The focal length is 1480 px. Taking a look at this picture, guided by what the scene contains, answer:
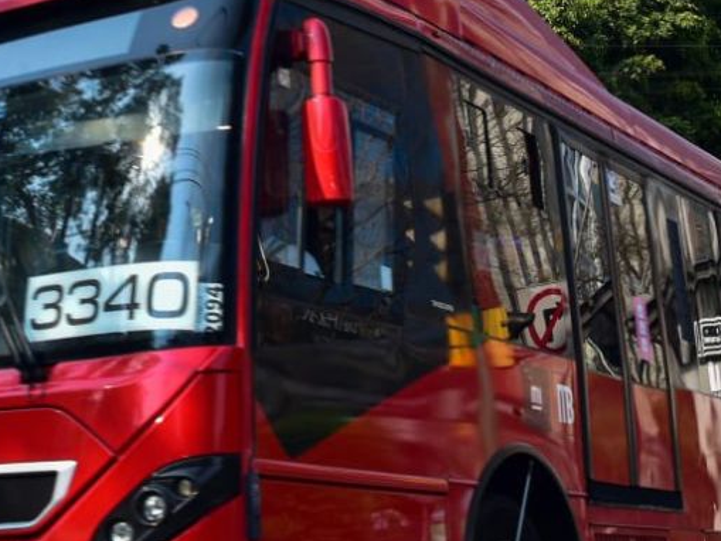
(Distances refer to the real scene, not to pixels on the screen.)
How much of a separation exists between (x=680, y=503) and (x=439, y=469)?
276cm

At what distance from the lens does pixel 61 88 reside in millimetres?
5667

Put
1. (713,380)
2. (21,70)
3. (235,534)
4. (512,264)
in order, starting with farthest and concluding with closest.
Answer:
(713,380)
(512,264)
(21,70)
(235,534)

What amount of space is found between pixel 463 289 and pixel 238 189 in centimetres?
160

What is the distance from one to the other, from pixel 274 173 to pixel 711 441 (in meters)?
4.60

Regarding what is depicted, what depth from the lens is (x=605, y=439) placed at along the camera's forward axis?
7646 millimetres

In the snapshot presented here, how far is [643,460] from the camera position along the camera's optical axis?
26.4 ft

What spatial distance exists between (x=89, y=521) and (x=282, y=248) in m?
1.21

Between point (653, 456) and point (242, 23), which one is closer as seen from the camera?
point (242, 23)

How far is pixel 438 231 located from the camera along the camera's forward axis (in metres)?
6.44

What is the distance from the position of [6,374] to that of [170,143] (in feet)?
3.38

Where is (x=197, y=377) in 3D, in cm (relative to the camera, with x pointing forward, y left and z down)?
(497, 55, 36)

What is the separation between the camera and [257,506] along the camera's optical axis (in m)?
4.99

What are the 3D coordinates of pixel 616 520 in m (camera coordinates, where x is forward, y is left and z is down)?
(7.53, -1.26, 1.24)

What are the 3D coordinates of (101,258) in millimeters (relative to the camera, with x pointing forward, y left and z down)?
(5244, 930, -43)

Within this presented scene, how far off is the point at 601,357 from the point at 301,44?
2965 millimetres

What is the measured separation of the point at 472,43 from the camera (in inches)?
285

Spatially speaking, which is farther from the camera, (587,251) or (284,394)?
(587,251)

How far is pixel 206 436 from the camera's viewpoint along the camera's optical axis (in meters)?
4.92

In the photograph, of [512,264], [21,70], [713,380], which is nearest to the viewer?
[21,70]

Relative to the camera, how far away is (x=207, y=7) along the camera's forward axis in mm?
5615

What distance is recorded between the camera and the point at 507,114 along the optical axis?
7397mm
